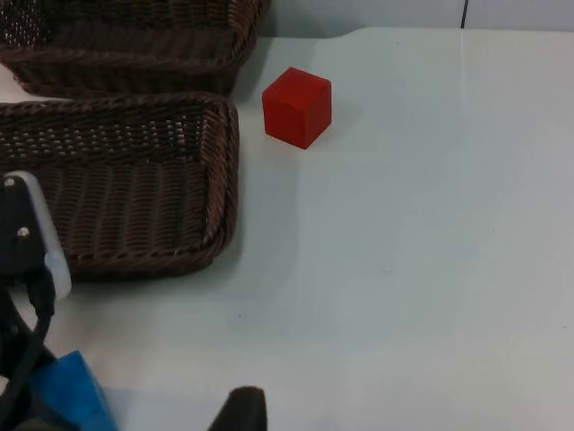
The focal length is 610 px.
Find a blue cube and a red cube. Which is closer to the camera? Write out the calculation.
Blue cube: at (67, 410), depth: about 37.6 cm
Red cube: at (296, 106), depth: about 55.9 cm
Compare the depths: 37.6 < 55.9
Closer: blue cube
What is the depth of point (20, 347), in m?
0.341
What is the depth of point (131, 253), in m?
0.441
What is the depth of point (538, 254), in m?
0.495
